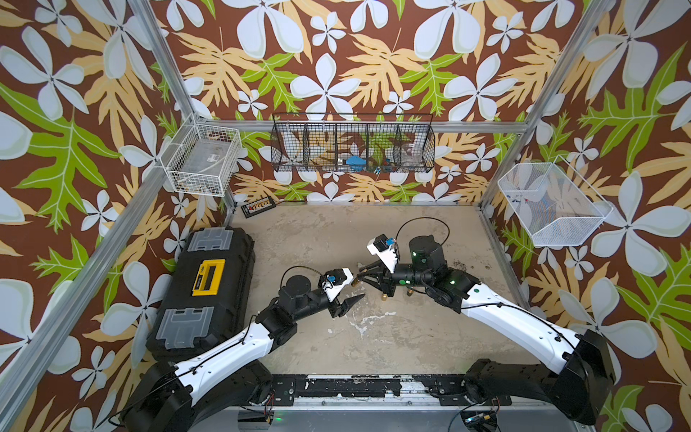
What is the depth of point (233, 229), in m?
0.905
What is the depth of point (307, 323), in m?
0.888
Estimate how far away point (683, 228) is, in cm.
51.0
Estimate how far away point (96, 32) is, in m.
0.582
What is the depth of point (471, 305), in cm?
52.3
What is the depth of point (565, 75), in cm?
80.5
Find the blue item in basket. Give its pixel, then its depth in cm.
(358, 163), 95.4 cm
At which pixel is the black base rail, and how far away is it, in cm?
(450, 390), 75.8 cm
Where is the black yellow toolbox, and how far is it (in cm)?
(203, 304), 74.0 cm
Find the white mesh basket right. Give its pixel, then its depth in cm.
(557, 207), 83.0 cm
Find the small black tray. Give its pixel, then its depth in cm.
(263, 205), 120.7 cm
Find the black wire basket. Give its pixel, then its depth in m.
(347, 143), 0.985 m
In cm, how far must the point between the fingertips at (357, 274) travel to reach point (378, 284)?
6.9
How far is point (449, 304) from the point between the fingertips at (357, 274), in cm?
24.6
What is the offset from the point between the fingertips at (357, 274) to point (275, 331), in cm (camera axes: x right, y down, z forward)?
-18.8, 10.3, -13.4
